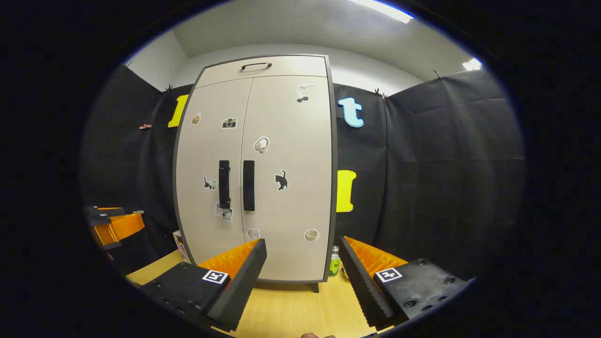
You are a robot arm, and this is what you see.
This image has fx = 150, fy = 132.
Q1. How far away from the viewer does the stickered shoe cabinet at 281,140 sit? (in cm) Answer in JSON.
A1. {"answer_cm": 39.5}

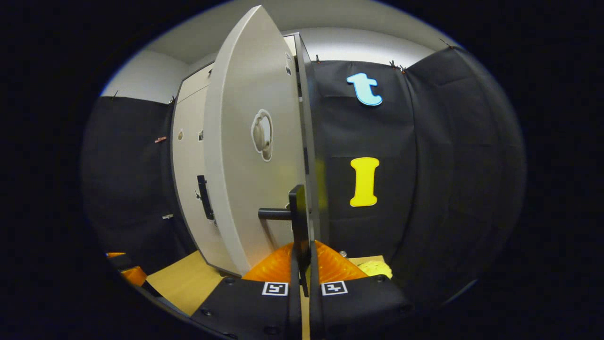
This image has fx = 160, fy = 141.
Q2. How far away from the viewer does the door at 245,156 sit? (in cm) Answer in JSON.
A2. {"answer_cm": 9.1}

